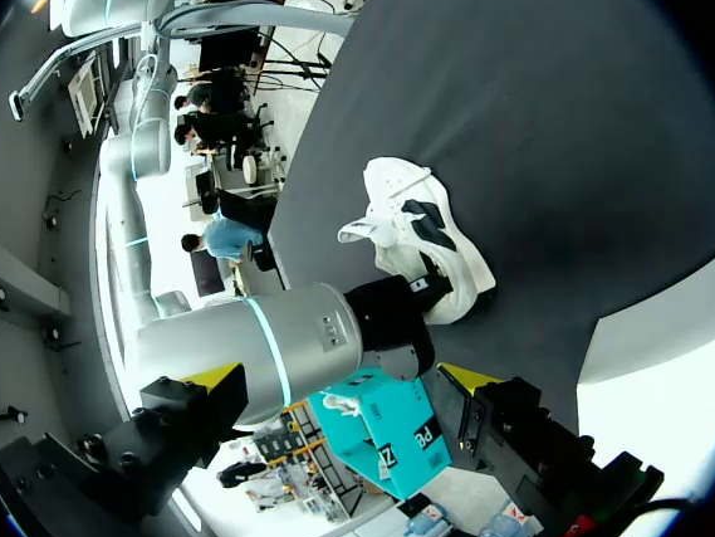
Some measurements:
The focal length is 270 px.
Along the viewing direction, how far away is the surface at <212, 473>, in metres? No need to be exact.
Close to 2.20 m.
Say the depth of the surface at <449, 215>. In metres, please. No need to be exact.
I'd say 0.37 m.
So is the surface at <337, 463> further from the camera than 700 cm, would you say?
no
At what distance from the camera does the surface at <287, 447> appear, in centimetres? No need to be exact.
239 cm.
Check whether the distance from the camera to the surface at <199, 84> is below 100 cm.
no
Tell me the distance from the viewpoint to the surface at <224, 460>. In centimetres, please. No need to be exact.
About 233 cm from the camera.
